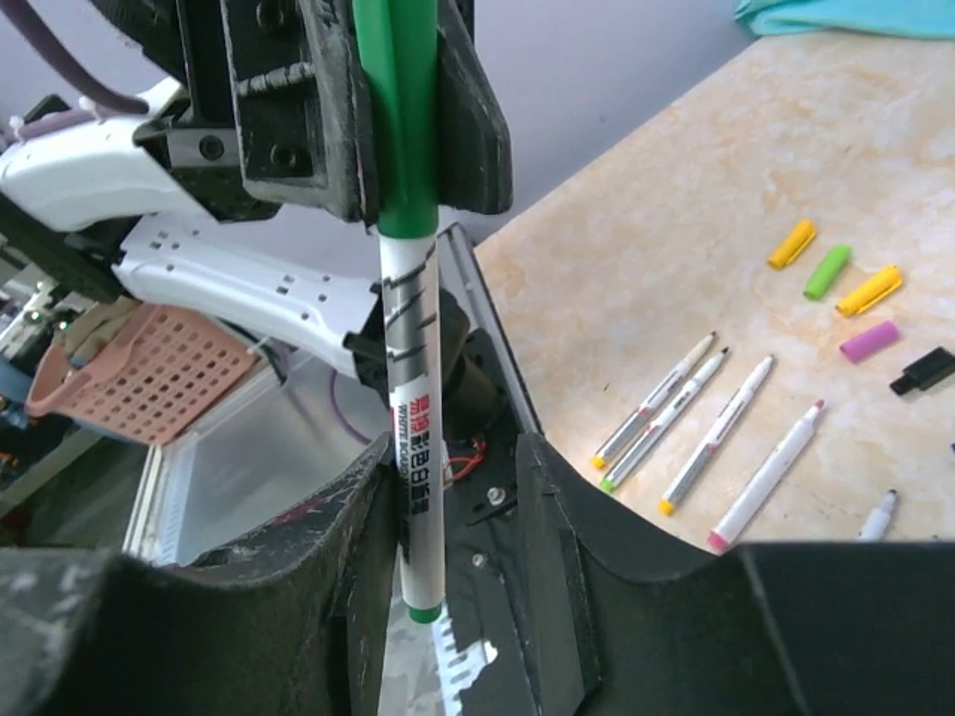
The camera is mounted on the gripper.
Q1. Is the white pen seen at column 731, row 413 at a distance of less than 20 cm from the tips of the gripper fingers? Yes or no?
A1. No.

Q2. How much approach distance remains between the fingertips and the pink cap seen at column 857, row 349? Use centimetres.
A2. About 16 cm.

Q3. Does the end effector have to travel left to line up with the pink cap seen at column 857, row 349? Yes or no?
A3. No.

